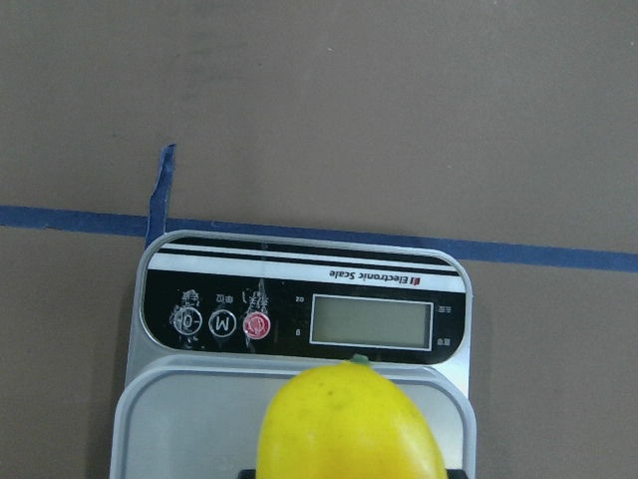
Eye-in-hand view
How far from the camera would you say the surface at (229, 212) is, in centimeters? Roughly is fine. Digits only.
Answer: 22
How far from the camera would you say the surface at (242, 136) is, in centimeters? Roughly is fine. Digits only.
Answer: 23
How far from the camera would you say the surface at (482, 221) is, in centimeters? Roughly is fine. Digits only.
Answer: 23
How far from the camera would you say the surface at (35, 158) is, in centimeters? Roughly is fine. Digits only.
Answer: 22
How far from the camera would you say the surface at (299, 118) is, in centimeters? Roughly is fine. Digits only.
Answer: 23
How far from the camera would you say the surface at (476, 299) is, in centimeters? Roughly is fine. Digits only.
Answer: 23
